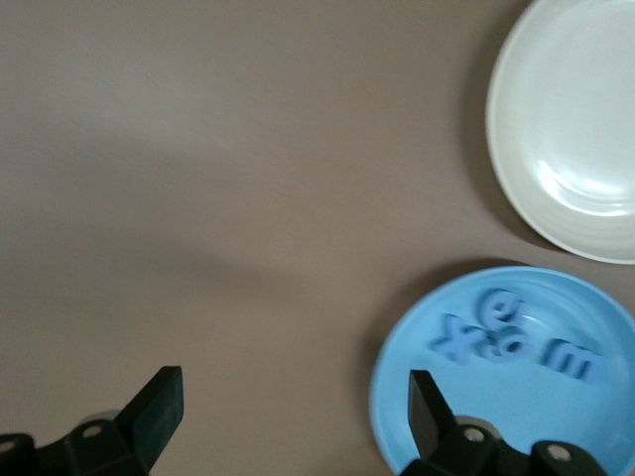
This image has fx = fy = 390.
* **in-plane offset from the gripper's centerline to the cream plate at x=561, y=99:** Right by 7.0 inches and up by 6.0 inches.
